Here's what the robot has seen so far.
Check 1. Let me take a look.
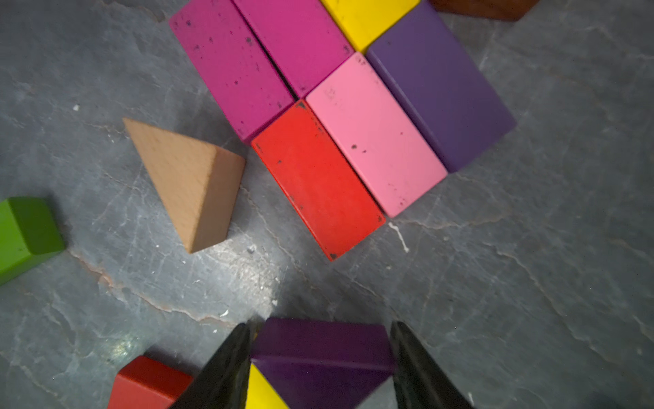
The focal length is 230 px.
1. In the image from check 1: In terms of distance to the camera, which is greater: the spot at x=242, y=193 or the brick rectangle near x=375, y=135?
spot at x=242, y=193
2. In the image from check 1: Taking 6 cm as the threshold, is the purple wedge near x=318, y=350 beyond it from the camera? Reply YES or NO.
YES
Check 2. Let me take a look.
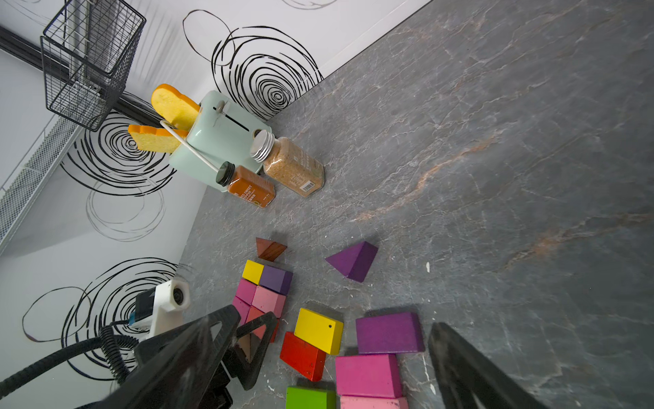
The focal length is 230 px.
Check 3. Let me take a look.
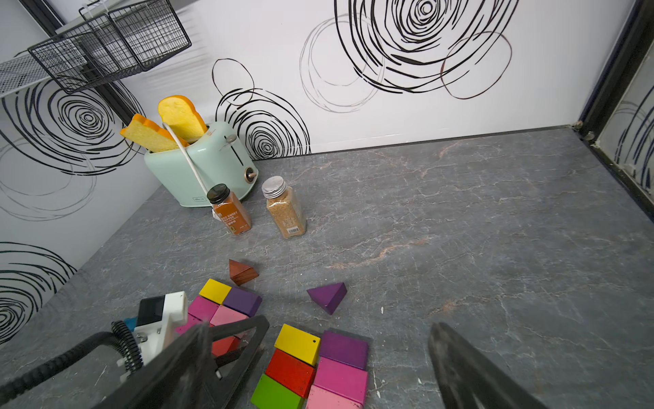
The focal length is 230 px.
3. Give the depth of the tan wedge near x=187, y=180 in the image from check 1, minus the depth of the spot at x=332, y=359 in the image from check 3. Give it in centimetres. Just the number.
-20.1
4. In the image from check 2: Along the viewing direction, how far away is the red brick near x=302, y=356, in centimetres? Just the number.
25.9
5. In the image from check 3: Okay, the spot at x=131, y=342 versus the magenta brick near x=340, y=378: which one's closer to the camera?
spot at x=131, y=342
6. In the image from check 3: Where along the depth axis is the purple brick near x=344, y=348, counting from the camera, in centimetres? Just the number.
29.1
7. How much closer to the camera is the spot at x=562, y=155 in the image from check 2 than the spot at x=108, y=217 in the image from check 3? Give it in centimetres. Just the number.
52.4
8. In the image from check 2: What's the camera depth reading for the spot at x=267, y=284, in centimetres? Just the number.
35.4
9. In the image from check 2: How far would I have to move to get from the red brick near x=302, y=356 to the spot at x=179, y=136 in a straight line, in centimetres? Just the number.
43.4
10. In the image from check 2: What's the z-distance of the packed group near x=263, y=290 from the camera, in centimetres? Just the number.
35.4
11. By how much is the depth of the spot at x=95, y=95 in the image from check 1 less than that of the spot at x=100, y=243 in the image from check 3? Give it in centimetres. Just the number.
56.5
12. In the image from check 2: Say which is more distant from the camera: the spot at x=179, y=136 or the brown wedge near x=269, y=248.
spot at x=179, y=136
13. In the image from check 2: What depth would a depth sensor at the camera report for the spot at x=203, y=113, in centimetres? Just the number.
44.7
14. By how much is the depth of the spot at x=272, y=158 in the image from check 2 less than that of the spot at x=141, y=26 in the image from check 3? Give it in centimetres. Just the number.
24.9
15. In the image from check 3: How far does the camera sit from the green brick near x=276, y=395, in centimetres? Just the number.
27.8
